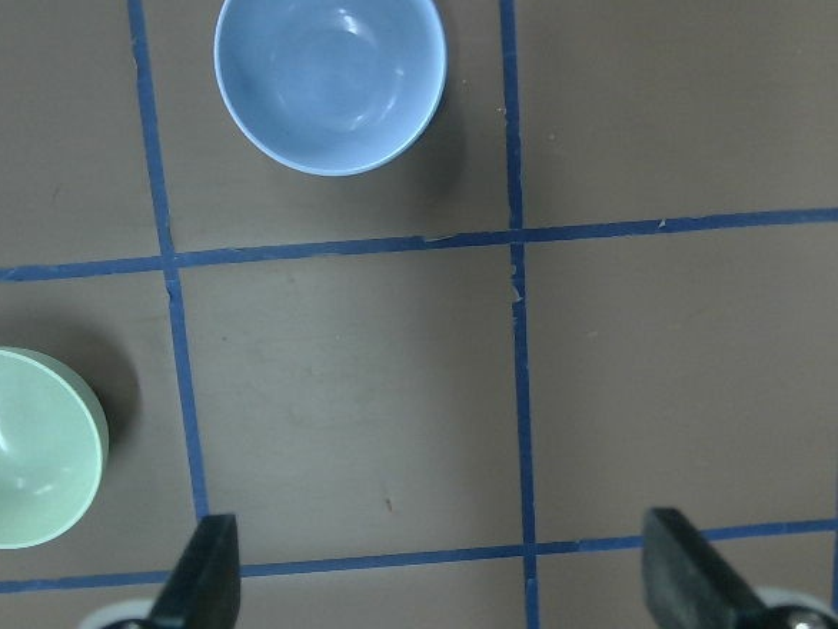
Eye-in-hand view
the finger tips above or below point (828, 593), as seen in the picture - above
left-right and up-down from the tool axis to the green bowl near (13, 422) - left: 10.8 inches, down: 2.8 inches
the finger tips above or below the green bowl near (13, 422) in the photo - below
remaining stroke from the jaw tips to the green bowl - 11.7 inches
